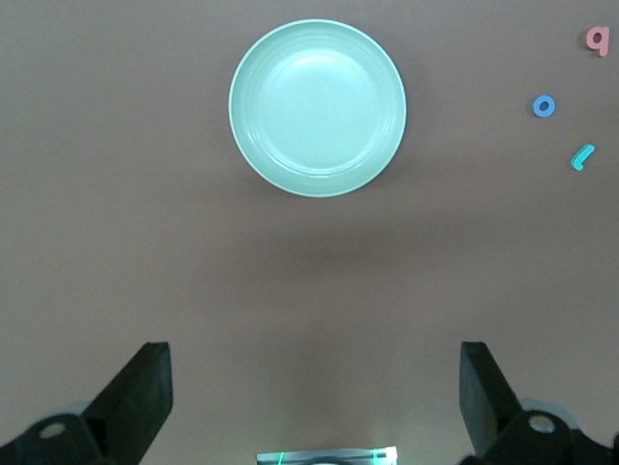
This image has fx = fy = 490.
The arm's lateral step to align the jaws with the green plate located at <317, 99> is 2.6 cm to the left.
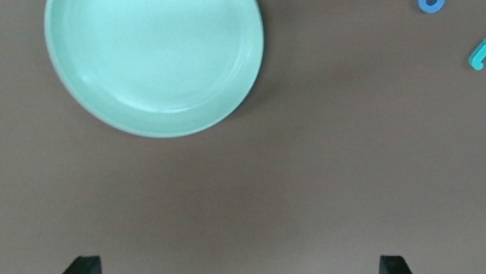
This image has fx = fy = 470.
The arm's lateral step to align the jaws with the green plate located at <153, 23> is 10.2 cm to the left.
